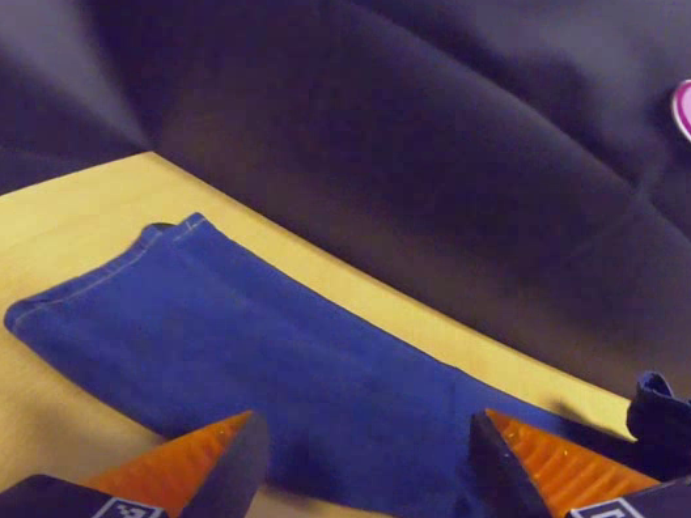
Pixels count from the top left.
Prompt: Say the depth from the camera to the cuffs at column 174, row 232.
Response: 358 mm, roughly.

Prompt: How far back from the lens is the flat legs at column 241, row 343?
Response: I'd say 296 mm.

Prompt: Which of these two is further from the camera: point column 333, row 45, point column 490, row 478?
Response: Point column 333, row 45 lies farther out.

